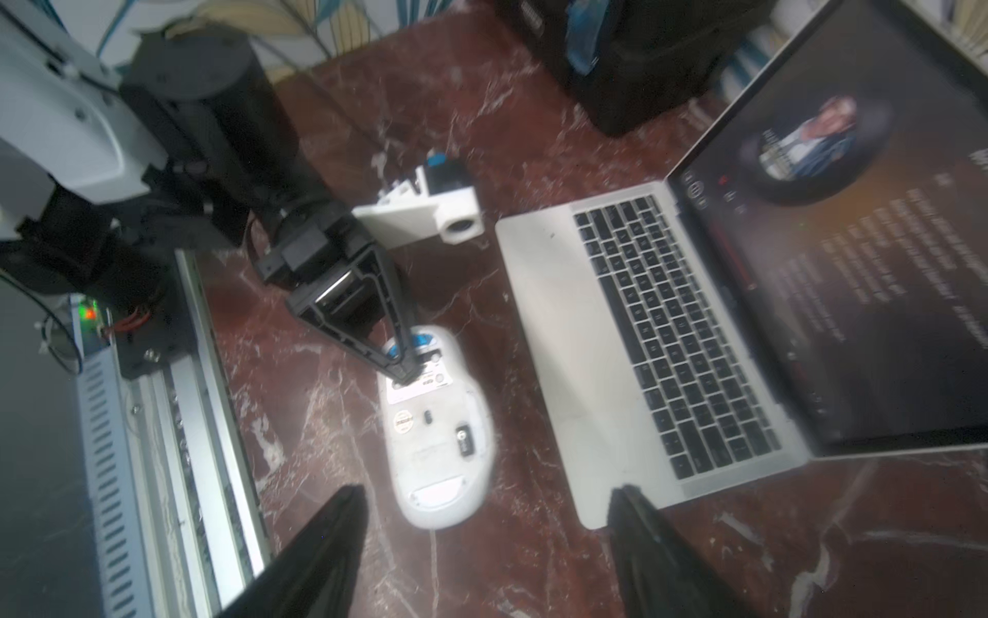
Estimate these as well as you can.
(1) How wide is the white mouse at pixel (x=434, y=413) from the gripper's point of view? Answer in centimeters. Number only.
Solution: 6.4
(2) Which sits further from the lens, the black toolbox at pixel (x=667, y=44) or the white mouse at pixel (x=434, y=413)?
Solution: black toolbox
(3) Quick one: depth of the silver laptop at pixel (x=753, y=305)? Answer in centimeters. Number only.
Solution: 34.3
